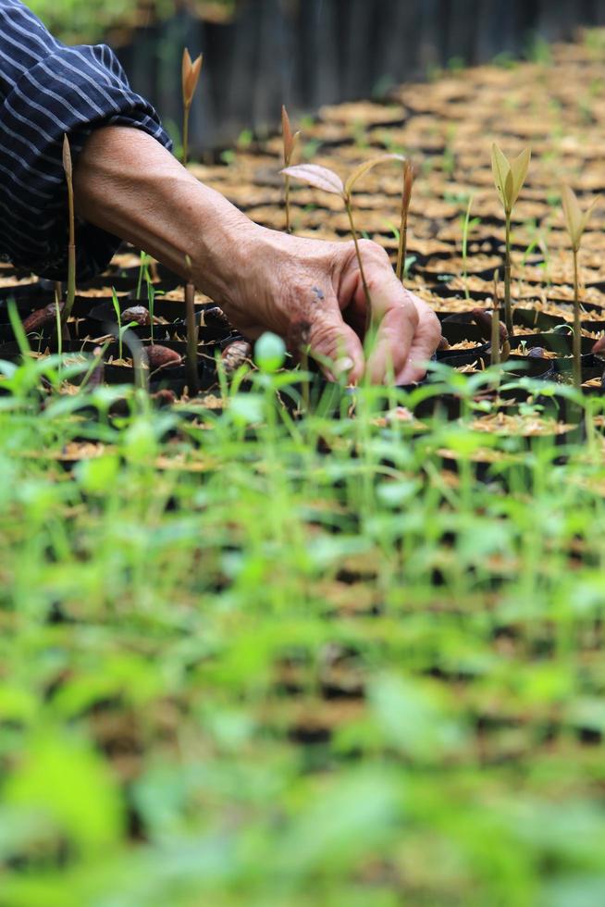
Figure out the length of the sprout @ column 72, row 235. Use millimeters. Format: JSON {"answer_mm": 110}
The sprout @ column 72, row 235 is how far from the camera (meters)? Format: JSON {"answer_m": 0.937}
